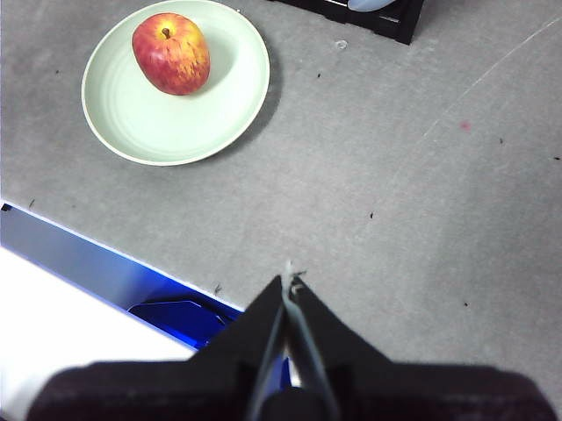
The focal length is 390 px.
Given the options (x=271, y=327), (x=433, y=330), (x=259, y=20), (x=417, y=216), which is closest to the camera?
(x=271, y=327)

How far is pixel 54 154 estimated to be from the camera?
0.427 meters

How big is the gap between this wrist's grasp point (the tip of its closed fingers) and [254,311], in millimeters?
34

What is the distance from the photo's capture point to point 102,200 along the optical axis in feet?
1.338

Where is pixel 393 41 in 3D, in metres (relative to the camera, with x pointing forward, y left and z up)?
(0.436, -0.116, 0.184)

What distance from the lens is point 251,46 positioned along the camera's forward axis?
0.429 meters

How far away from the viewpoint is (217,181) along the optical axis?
15.97 inches

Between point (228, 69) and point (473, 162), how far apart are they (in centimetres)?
27.5

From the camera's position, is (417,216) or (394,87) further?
(394,87)

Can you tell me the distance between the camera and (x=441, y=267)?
363 mm

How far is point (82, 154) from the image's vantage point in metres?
0.425

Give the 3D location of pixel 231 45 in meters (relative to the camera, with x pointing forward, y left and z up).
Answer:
(0.442, 0.063, 0.183)

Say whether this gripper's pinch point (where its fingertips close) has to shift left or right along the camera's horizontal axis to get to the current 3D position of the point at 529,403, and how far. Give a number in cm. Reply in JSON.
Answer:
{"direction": "right", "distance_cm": 3.3}

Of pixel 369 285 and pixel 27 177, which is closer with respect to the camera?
pixel 369 285

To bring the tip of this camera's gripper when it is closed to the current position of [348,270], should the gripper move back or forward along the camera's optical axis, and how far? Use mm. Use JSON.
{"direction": "forward", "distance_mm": 235}

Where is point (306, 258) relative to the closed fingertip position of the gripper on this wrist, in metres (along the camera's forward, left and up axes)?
(0.242, -0.017, -0.021)

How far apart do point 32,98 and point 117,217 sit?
18.5 cm

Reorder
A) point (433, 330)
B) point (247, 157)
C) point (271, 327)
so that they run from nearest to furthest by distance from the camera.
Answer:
point (271, 327), point (433, 330), point (247, 157)

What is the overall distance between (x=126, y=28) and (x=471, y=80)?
37.7 centimetres

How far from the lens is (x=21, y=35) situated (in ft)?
1.564

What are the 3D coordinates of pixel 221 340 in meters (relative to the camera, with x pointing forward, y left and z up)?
(0.086, 0.014, -0.029)

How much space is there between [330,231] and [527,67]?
27.1cm

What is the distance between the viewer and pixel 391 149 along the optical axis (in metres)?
0.400

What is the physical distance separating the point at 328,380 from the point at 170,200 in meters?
0.357

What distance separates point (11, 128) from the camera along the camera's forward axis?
440 millimetres

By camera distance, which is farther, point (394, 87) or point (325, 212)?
point (394, 87)

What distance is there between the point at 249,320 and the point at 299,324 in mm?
12
